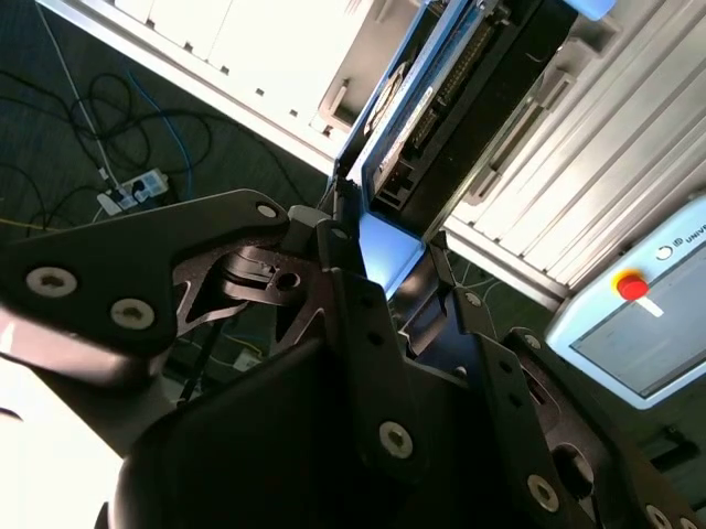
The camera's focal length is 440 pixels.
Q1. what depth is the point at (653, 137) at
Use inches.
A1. 18.1 in.

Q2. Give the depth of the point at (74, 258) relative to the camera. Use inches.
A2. 2.8 in.

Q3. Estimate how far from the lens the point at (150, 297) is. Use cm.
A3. 7.1 cm.

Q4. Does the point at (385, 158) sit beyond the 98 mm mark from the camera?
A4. Yes.

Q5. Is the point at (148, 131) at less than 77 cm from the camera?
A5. No.

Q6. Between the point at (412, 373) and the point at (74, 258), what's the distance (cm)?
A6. 6.5 cm.

